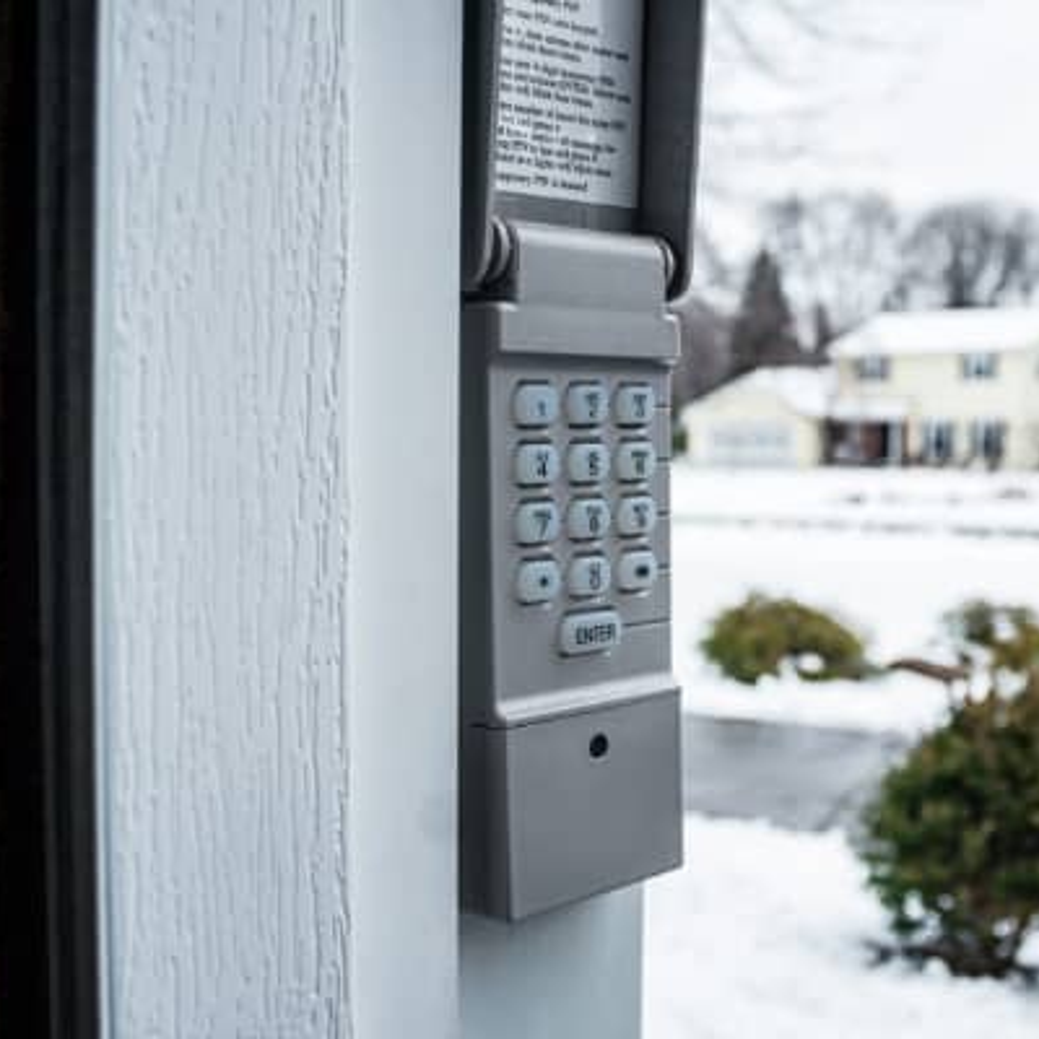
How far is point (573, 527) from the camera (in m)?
0.57
